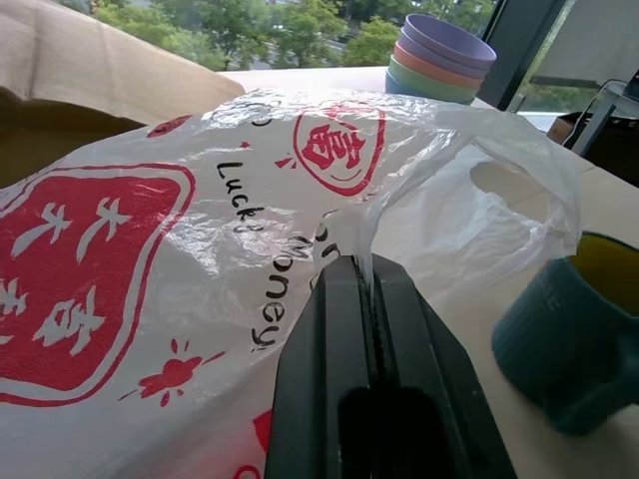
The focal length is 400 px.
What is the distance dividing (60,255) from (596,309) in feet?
0.790

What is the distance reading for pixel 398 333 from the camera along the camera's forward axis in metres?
0.068

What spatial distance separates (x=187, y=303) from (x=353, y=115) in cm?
9.3

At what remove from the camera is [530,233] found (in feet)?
0.454

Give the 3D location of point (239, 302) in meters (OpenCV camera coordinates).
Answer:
(-0.023, 0.018, 0.114)

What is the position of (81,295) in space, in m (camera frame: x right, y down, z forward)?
(-0.074, 0.017, 0.122)

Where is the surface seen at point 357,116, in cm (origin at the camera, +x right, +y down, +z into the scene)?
(1.5, -4.9, 15.3)

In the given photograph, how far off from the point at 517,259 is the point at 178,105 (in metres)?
0.282

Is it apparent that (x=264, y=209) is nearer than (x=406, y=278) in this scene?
No

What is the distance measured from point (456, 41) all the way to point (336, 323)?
53.4cm

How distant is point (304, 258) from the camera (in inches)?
4.69

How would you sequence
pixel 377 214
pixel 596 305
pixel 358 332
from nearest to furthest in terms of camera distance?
pixel 358 332 → pixel 377 214 → pixel 596 305

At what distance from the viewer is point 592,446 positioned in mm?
233

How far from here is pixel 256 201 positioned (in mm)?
138

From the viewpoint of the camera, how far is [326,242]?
0.114 meters

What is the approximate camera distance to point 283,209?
13.5 centimetres

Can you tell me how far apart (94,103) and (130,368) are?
214 millimetres

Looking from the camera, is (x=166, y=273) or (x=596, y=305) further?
(x=596, y=305)

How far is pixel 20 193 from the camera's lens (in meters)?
0.148

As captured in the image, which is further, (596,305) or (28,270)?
(596,305)

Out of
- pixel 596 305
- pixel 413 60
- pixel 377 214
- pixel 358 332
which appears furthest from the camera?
pixel 413 60

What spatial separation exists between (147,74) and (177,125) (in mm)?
202

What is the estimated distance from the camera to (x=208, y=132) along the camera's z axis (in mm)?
157
